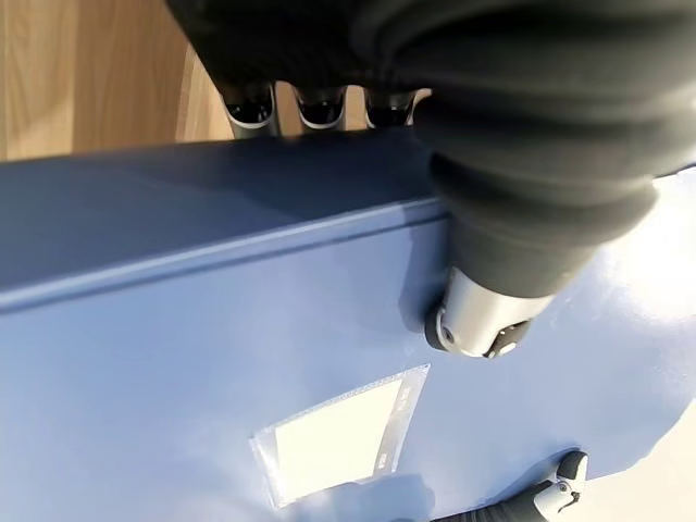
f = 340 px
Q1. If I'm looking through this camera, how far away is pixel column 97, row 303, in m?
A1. 0.067 meters.

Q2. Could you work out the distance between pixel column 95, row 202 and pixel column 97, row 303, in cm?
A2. 2.1 centimeters.

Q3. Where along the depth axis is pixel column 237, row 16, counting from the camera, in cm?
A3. 6.4 centimeters.

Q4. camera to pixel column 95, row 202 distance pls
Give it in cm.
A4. 7.1 centimeters.

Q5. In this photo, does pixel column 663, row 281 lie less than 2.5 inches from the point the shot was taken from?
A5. No.

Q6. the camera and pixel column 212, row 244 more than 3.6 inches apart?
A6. No.

